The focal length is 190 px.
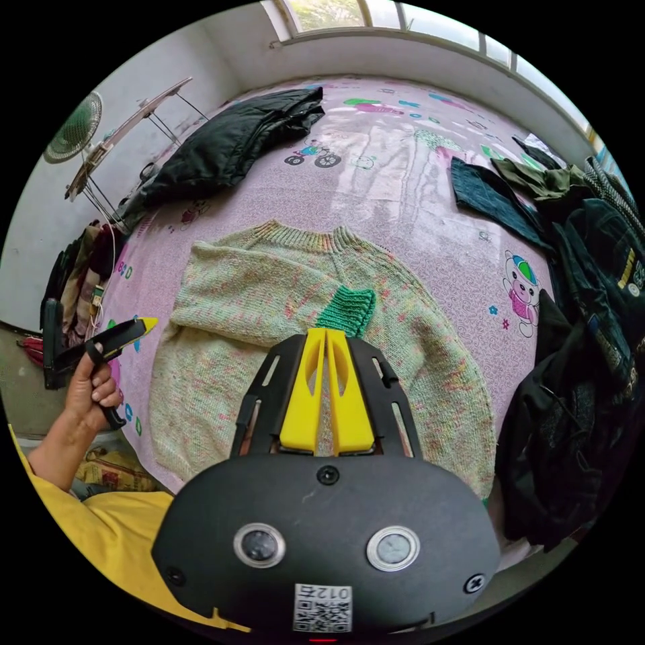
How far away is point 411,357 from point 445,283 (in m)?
0.122

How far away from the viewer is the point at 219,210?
32.3 cm

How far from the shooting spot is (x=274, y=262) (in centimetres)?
23.4

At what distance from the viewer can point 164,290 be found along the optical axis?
31.3 centimetres

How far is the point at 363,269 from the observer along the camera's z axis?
0.747ft

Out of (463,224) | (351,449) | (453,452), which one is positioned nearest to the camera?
(351,449)

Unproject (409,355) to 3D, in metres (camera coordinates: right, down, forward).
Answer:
(0.091, 0.029, 0.188)

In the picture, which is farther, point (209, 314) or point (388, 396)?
point (209, 314)

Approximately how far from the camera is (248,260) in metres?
0.238

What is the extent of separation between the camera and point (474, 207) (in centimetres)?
22.4

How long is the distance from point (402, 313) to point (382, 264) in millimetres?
69

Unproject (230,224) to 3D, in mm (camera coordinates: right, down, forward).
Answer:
(-179, -201, 306)

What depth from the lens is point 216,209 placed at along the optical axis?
1.069 feet

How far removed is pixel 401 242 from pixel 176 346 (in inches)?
15.68

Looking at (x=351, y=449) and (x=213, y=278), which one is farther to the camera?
(x=213, y=278)

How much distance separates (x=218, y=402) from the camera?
236mm

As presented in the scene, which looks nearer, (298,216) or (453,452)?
(453,452)

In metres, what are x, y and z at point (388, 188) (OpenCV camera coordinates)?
(0.112, -0.245, 0.266)

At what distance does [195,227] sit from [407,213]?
42.7cm

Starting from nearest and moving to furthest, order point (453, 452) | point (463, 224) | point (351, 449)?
point (351, 449) < point (453, 452) < point (463, 224)

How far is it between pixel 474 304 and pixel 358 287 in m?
0.166

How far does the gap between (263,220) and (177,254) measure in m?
0.218

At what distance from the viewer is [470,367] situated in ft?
0.586
